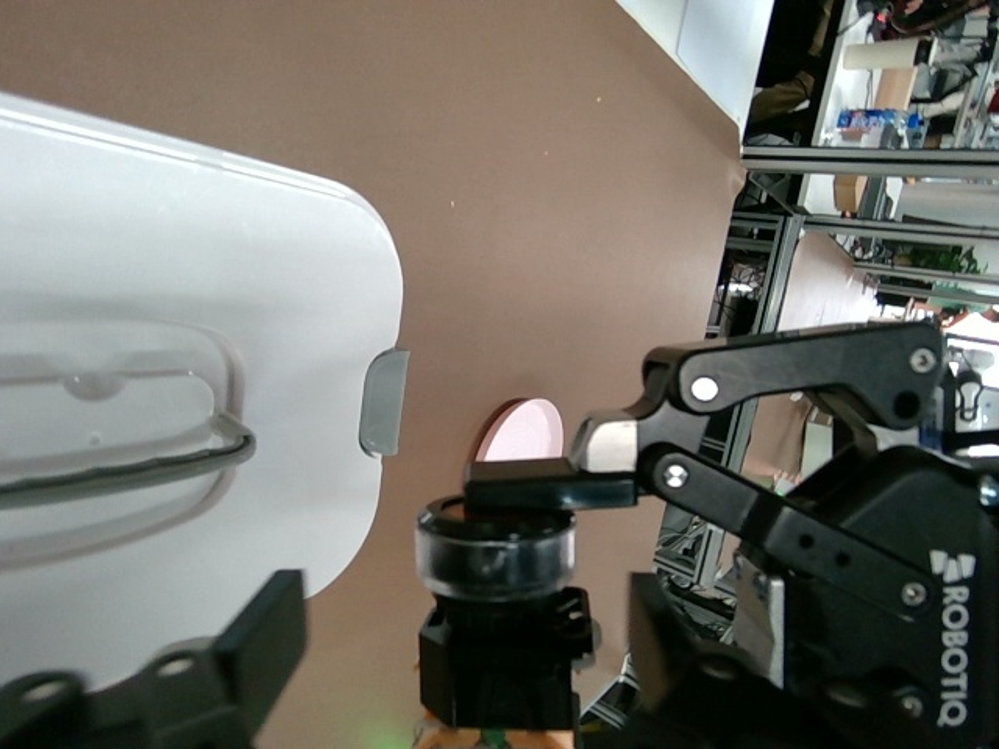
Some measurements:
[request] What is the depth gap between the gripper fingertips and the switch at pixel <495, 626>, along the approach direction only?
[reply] 2.5 centimeters.
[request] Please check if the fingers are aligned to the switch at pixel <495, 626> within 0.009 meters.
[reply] No.
